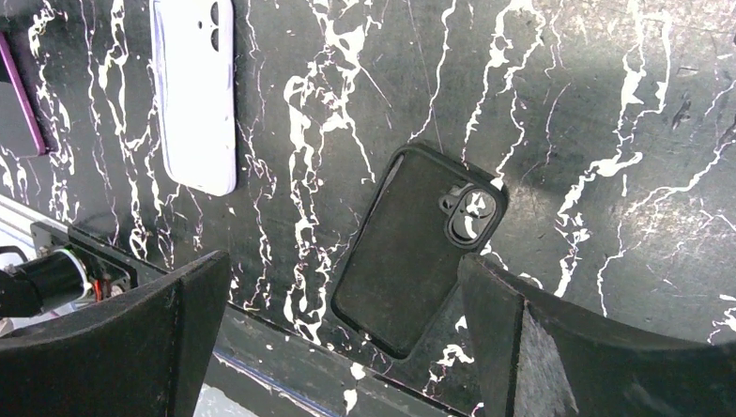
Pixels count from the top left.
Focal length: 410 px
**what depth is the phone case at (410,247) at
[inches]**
~10.7 inches.

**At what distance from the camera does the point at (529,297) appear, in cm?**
~9.8 centimetres.

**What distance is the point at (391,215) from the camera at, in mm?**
~270 millimetres.

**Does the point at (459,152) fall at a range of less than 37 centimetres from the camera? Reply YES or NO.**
YES.

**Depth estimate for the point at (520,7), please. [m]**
~0.205 metres.

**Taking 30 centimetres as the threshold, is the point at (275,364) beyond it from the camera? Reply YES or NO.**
YES.

